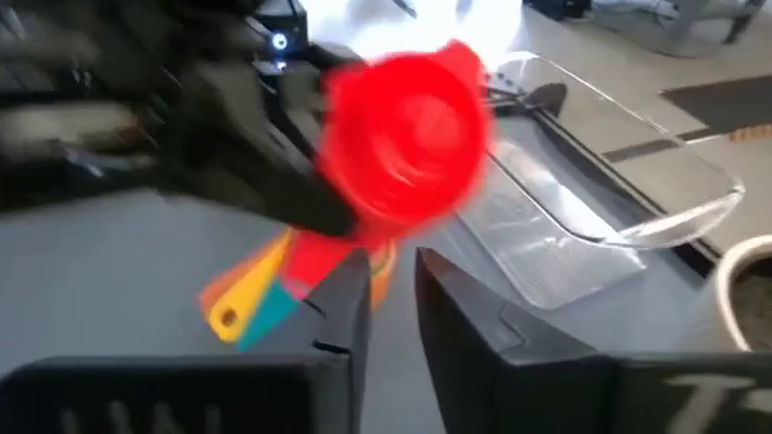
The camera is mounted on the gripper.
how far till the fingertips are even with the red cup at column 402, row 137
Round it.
6 centimetres

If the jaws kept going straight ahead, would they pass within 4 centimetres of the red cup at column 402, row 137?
yes

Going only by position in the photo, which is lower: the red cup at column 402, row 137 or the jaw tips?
the jaw tips

